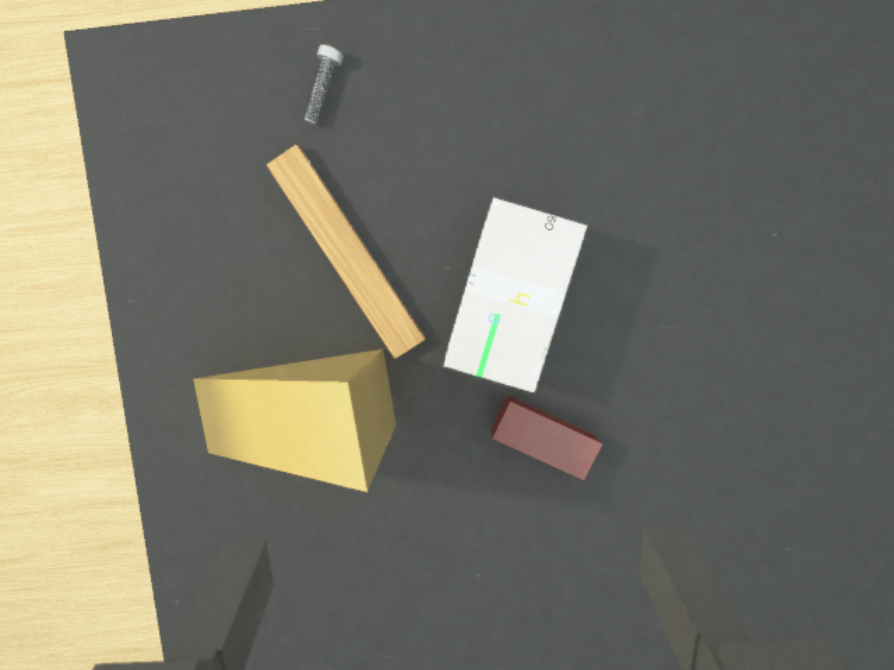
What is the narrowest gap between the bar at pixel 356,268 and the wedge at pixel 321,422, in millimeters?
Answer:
about 5 millimetres
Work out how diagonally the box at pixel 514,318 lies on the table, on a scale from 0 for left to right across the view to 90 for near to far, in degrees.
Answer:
about 74°
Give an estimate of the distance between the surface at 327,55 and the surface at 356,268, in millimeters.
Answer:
about 129 millimetres
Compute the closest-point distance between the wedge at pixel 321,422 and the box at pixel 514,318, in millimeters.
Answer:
about 40 millimetres
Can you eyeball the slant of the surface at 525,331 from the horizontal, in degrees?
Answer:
about 0°
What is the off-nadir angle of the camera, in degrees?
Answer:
about 6°
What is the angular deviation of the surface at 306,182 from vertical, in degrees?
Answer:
about 90°
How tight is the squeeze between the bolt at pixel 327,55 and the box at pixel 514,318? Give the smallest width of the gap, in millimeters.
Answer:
about 120 millimetres
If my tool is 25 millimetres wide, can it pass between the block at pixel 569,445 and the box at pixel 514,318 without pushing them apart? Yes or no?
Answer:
no
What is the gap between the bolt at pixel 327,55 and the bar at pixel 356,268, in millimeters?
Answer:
about 16 millimetres
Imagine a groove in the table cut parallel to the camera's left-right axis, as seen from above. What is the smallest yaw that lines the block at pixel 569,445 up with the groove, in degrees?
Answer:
about 25°
